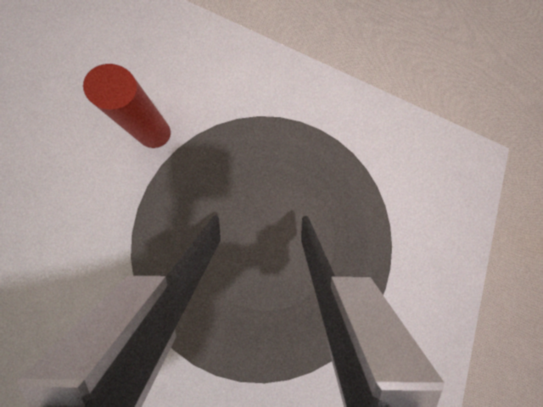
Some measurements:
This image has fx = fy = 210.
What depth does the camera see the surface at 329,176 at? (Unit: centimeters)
~19.6 cm
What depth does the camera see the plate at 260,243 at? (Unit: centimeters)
~18.7 cm
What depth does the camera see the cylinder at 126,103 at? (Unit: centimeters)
~12.6 cm
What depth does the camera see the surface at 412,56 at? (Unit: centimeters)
~112.7 cm
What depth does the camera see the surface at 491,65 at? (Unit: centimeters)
~120.0 cm
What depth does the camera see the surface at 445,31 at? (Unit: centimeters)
~117.8 cm
